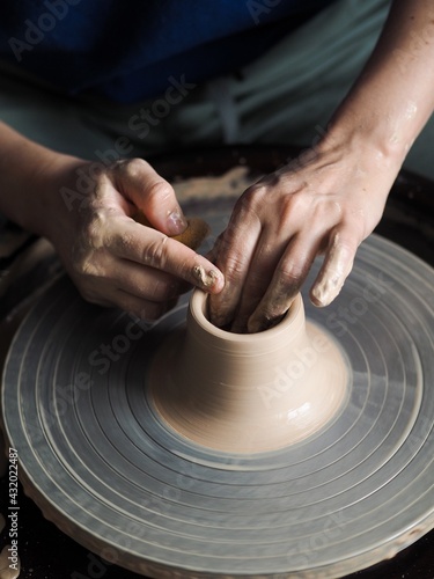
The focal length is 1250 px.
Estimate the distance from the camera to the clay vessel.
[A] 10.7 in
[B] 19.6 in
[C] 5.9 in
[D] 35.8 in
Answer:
D
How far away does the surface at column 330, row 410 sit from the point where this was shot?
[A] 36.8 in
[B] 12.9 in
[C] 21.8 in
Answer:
A
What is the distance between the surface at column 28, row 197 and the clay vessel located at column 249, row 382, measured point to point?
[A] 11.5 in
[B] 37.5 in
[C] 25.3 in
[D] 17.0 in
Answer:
A
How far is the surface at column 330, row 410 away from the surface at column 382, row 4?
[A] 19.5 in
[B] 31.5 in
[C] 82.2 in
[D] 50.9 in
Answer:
A
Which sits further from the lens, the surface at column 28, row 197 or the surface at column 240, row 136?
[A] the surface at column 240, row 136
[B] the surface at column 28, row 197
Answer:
A
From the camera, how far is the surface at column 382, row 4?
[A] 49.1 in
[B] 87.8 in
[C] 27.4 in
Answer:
A
